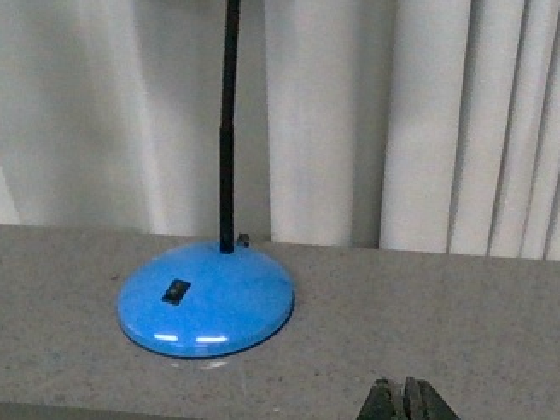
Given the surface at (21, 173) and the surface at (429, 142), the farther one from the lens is the surface at (21, 173).
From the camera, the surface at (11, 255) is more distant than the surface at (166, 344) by 5.4 inches.
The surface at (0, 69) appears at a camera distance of 23.7 inches.
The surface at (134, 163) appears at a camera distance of 25.3 inches.
